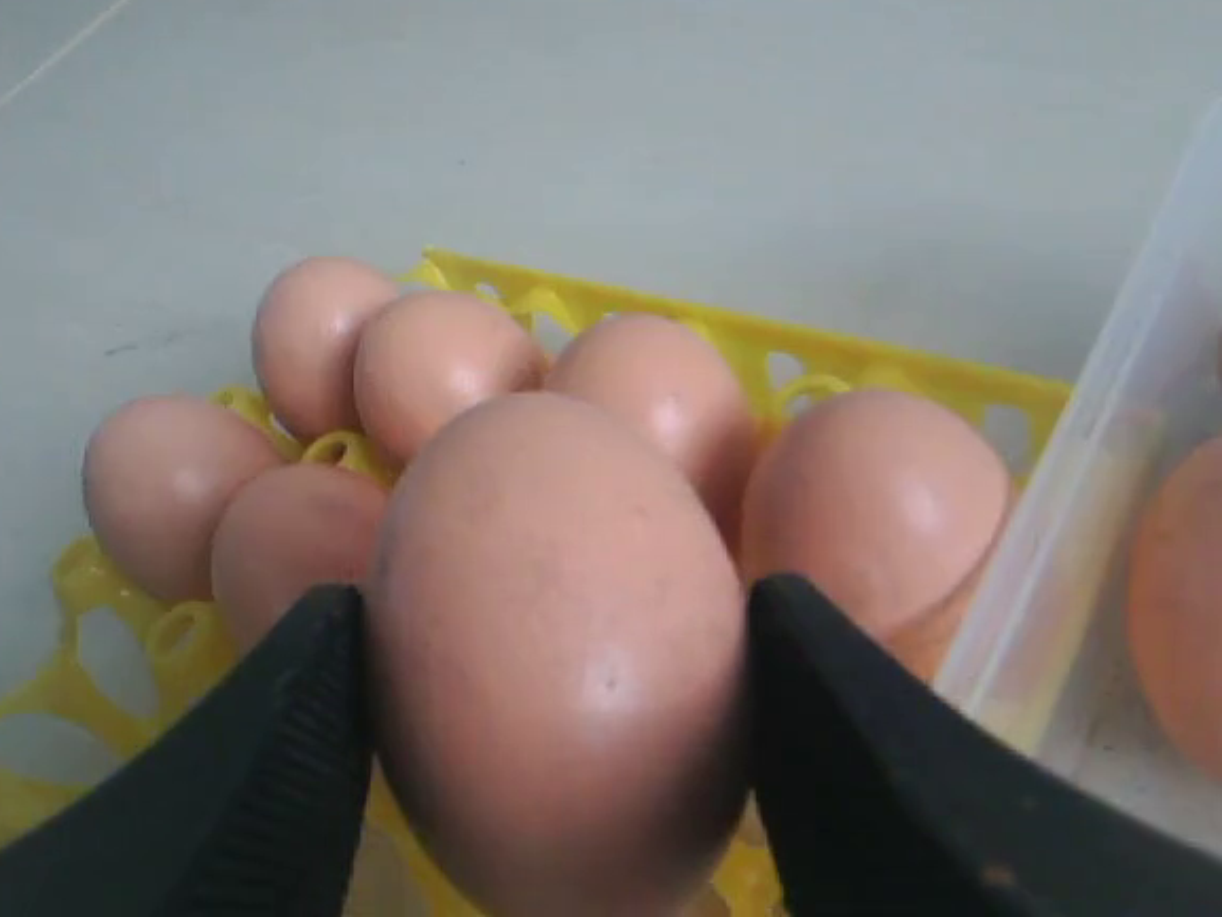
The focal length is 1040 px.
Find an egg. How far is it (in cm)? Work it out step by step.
Pixel: (555, 630)
Edges: (369, 654), (744, 654)
Size in pixels = 744 - 369 = 375 px
Real size ≈ 3.8 cm
Depth = focal length * real size / size in pixels = 1040 * 3.8 / 375 = 10.5 cm
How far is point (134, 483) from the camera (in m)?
0.216
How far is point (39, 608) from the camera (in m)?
0.319
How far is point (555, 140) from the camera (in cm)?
38.2
